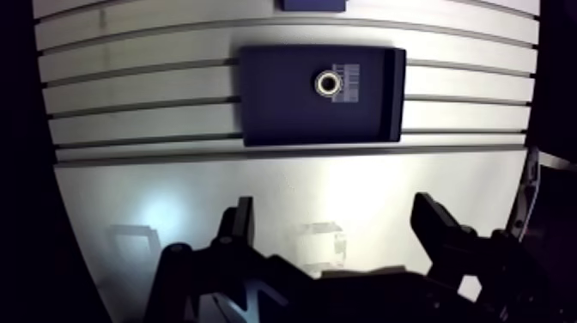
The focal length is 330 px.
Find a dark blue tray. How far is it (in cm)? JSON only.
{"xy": [275, 112], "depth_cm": 42.8}
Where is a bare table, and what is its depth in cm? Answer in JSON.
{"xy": [154, 172], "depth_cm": 44.7}
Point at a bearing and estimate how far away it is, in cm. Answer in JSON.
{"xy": [326, 82], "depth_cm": 41.1}
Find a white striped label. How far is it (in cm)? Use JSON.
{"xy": [352, 84], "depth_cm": 41.6}
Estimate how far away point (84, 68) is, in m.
0.394
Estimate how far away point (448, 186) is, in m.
0.478
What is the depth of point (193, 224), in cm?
48.4
